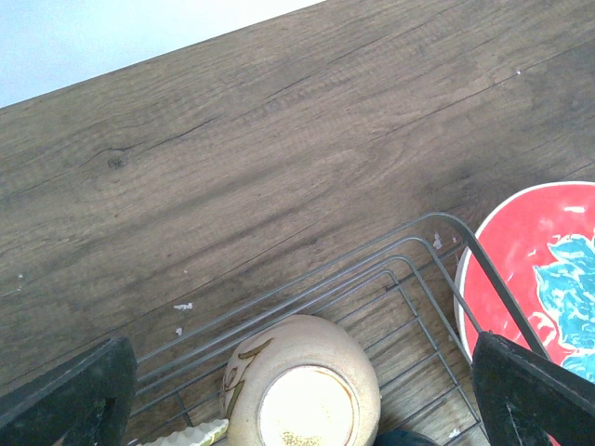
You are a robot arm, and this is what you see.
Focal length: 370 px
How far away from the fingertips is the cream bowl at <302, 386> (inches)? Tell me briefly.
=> roughly 5.3 inches
